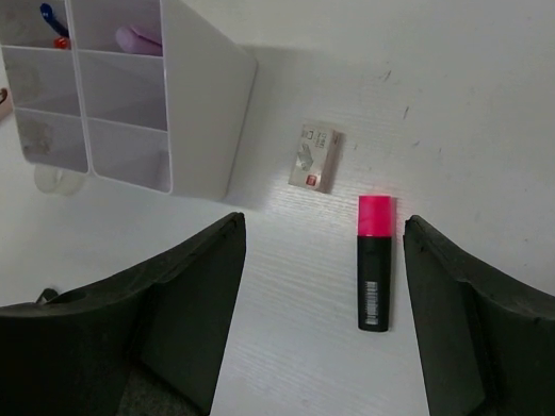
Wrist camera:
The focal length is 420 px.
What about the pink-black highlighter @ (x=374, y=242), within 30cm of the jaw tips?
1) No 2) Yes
2
